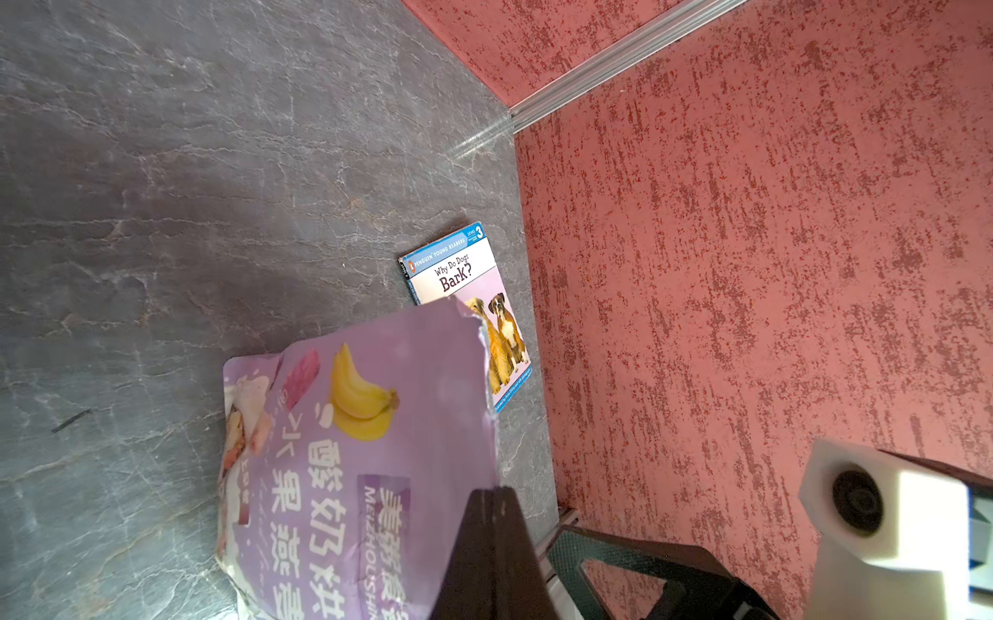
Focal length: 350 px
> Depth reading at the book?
44.1 cm
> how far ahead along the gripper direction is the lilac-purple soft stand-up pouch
2.5 cm
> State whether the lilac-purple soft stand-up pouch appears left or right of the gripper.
left
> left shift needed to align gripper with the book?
yes
